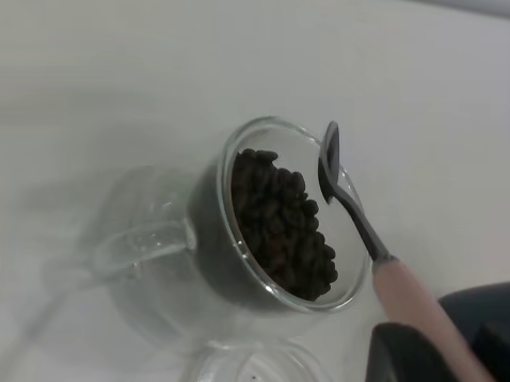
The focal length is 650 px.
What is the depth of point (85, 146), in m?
0.32
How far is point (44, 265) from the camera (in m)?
0.28
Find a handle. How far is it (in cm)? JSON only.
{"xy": [146, 242], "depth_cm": 24.5}
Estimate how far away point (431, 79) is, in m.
0.55
